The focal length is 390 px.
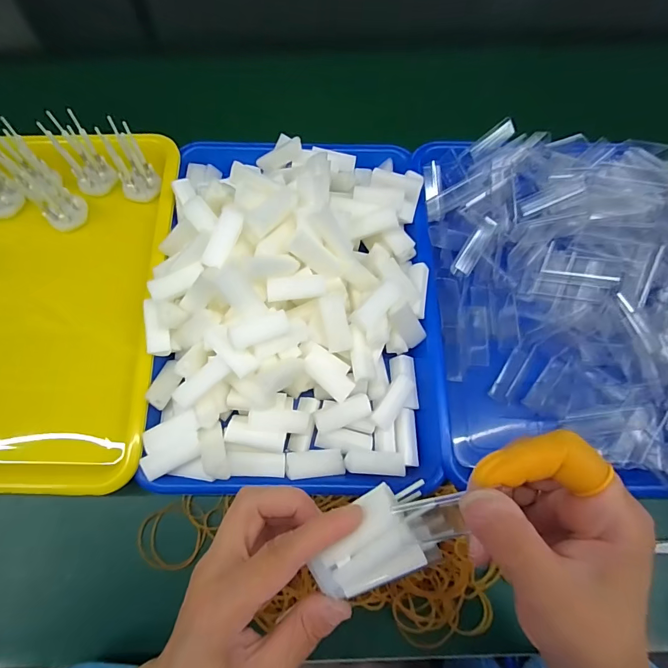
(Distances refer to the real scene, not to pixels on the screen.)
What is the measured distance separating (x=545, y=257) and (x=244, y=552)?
0.345 m

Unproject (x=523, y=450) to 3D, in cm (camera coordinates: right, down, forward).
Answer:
(8.4, 5.3, 18.4)

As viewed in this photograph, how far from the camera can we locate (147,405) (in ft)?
0.976

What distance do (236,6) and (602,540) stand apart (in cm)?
157.1

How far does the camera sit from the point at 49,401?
0.448 m

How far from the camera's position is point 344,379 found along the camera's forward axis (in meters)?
0.315

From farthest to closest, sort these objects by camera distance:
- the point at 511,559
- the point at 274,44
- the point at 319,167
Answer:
the point at 274,44, the point at 319,167, the point at 511,559

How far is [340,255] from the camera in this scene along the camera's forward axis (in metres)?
0.327

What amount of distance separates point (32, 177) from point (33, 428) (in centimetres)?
28.3

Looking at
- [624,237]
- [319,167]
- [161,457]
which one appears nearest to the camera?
[161,457]

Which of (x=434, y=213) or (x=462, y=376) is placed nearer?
(x=462, y=376)

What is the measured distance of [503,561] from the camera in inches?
6.69

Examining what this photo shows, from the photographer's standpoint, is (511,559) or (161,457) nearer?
(511,559)

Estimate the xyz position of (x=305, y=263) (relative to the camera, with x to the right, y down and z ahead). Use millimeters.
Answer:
(-24, -57, 320)

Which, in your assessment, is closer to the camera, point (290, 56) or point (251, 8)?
point (251, 8)

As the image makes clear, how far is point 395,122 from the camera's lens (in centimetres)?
180.8

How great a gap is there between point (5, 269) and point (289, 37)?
5.072 feet

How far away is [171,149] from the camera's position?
379 mm

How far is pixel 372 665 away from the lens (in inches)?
12.80

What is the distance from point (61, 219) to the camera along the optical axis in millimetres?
355

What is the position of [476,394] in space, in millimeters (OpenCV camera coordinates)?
(122, 53, 354)

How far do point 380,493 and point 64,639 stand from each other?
1.179 ft

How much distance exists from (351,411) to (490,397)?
0.419 ft
